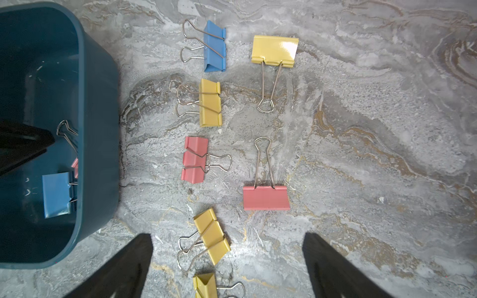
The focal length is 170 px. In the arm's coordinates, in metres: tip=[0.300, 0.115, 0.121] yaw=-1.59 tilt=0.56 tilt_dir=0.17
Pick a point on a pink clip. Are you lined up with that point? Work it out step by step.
Pink clip: pixel (262, 198)
Spot straight below the gripper: (240, 199)
Offset right in the picture ≈ 0.026 m
Offset up in the picture ≈ 0.004 m
Picture right, in the arm's axes = (cos(yaw), sin(yaw)) = (cos(-1.59), sin(-1.59)) = (-0.019, -1.000)
Picture up, in the arm's axes = (-sin(yaw), cos(yaw)) = (1.000, -0.019)
Move = offset right · picture right + offset up · picture up = 0.026 · (-0.019, -1.000) + 0.004 · (1.000, -0.019) = (0.004, -0.026) m
Goal = tip + move = (0.300, 0.115) + (0.004, -0.026) = (0.304, 0.089) m
Length of the move = √(0.004² + (-0.026)²) = 0.026 m
Lined up (within 0.02 m)? 0.026 ≥ 0.02, so no
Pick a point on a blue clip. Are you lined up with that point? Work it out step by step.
Blue clip: pixel (214, 62)
Spot straight below the gripper: (240, 199)
Offset right in the picture ≈ -0.030 m
Offset up in the picture ≈ 0.154 m
Picture right, in the arm's axes = (cos(yaw), sin(yaw)) = (cos(-1.59), sin(-1.59)) = (-0.019, -1.000)
Picture up, in the arm's axes = (-sin(yaw), cos(yaw)) = (1.000, -0.019)
Move = offset right · picture right + offset up · picture up = -0.030 · (-0.019, -1.000) + 0.154 · (1.000, -0.019) = (0.155, 0.027) m
Goal = tip + move = (0.300, 0.115) + (0.155, 0.027) = (0.455, 0.142) m
Length of the move = √(0.155² + 0.027²) = 0.157 m
Lined up (within 0.02 m)? 0.157 ≥ 0.02, so no
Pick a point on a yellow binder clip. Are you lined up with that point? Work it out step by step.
Yellow binder clip: pixel (209, 102)
Spot straight below the gripper: (240, 199)
Offset right in the picture ≈ -0.036 m
Offset up in the picture ≈ 0.107 m
Picture right, in the arm's axes = (cos(yaw), sin(yaw)) = (cos(-1.59), sin(-1.59)) = (-0.019, -1.000)
Picture up, in the arm's axes = (-sin(yaw), cos(yaw)) = (1.000, -0.019)
Move = offset right · picture right + offset up · picture up = -0.036 · (-0.019, -1.000) + 0.107 · (1.000, -0.019) = (0.108, 0.034) m
Goal = tip + move = (0.300, 0.115) + (0.108, 0.034) = (0.408, 0.149) m
Length of the move = √(0.108² + 0.034²) = 0.113 m
Lined up (within 0.02 m)? 0.113 ≥ 0.02, so no
